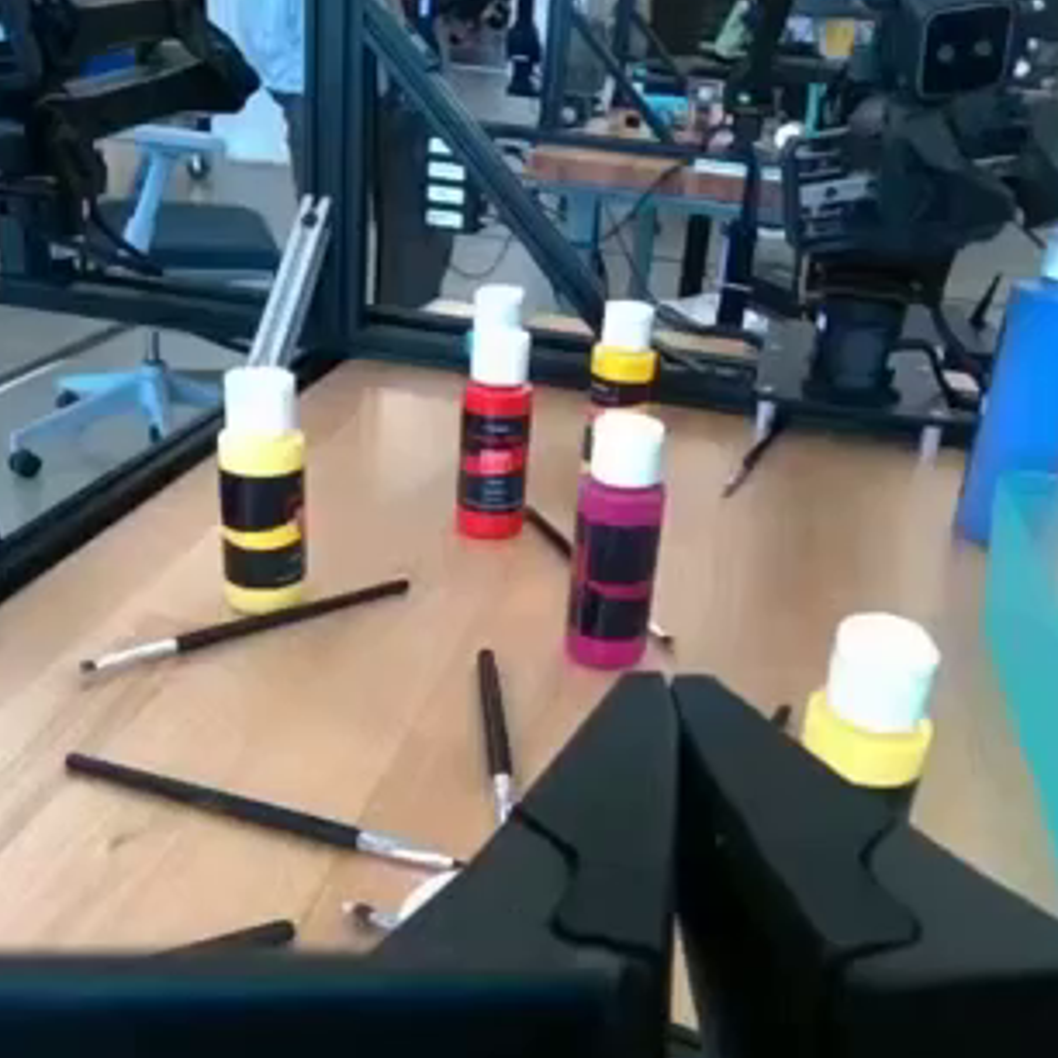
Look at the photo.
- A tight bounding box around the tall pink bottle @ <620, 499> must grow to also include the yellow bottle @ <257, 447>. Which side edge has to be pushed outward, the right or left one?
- Left
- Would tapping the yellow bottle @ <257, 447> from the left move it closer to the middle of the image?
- Yes
